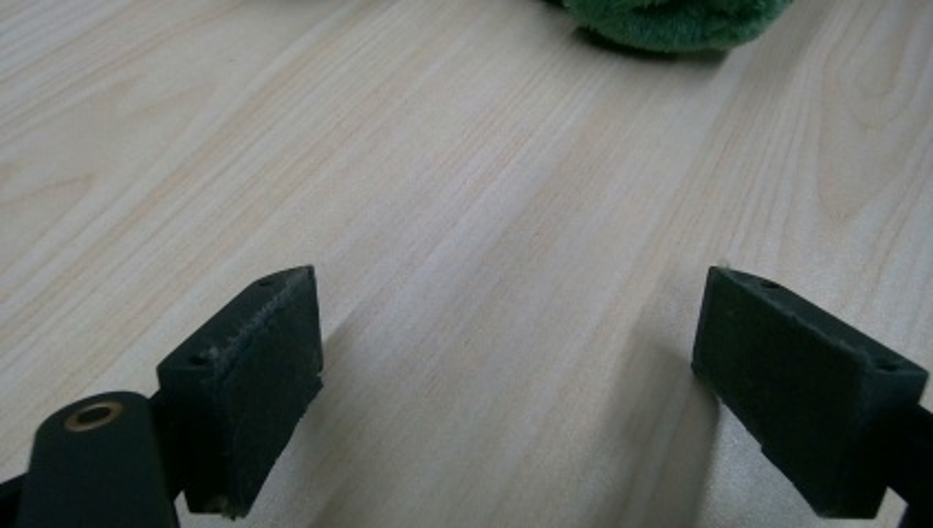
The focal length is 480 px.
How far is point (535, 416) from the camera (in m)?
0.10
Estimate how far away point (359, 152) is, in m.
0.13
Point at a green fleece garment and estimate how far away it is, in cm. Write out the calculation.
Pixel: (670, 27)
Edges: (586, 26), (766, 26)
Size in the image = 766 - 586 = 180 px
Physical size: about 4.9 cm
Distance from the camera = focal length * physical size / size in the image = 480 * 4.9 / 180 = 13.1 cm
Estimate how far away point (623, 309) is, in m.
0.11
